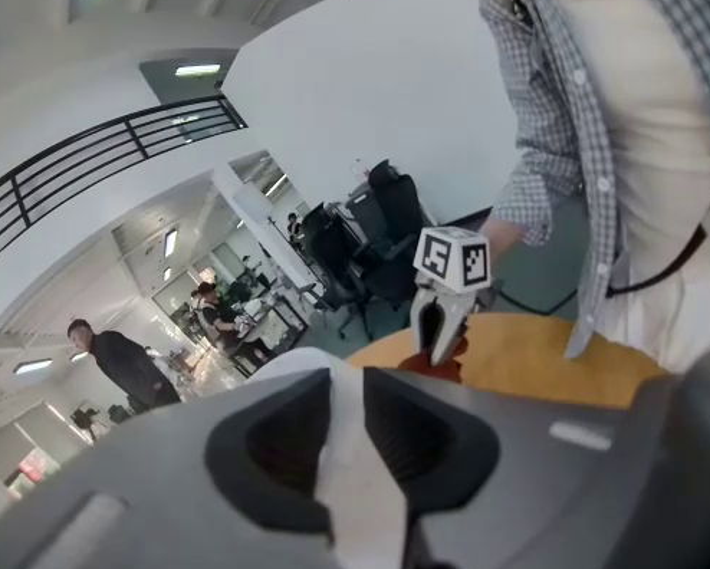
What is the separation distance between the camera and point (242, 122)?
241.5 centimetres

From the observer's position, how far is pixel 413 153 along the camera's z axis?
197.1 cm

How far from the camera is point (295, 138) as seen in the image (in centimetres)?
231.7

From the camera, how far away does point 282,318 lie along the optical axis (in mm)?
2924

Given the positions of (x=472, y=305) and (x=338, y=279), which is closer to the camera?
(x=472, y=305)

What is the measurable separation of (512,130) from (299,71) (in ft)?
7.41

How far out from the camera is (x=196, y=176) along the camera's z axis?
1.86m

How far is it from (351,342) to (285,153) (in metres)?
2.55

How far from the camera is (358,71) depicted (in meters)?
1.54

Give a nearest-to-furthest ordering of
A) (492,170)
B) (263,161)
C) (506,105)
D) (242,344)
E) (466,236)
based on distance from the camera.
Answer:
1. (466,236)
2. (506,105)
3. (492,170)
4. (242,344)
5. (263,161)

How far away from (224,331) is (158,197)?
1.64 m

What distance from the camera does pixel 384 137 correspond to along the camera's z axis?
1956 millimetres

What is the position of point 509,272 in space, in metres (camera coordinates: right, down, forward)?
(1.258, -0.078, 1.576)

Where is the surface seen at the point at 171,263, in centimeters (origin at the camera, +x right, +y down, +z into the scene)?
(-380.7, -36.6, 360.4)

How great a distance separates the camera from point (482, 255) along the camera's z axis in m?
0.26

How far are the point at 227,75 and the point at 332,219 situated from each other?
9.248ft

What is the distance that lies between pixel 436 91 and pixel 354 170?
3.561 feet

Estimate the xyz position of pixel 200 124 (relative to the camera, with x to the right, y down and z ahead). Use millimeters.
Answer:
(-2124, -2203, 2084)

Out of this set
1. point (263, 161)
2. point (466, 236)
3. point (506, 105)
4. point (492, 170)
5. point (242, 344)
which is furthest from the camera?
point (263, 161)

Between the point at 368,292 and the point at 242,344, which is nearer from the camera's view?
the point at 368,292

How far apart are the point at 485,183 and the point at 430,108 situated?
0.91 m

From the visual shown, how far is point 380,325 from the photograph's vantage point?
74.63 inches

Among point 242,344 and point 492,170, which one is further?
point 242,344
